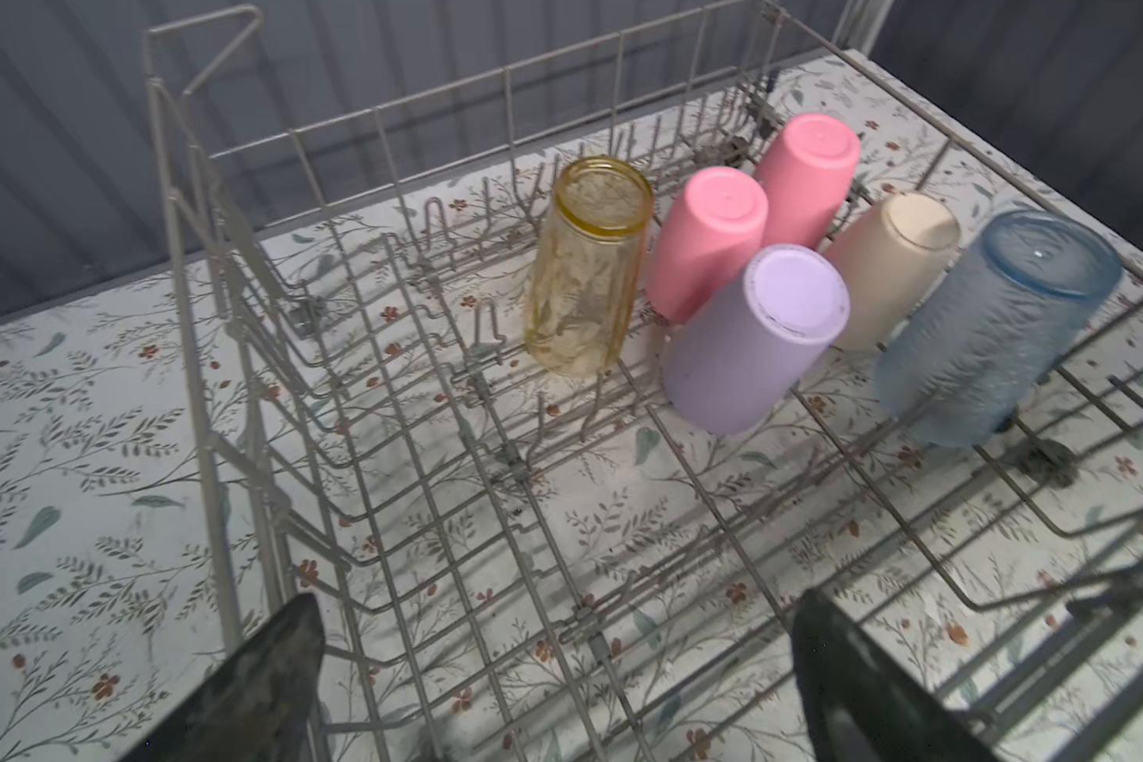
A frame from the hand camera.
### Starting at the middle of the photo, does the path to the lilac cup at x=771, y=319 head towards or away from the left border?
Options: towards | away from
away from

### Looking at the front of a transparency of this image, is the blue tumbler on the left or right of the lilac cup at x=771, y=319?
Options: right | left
right

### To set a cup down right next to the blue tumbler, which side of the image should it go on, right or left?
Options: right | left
right

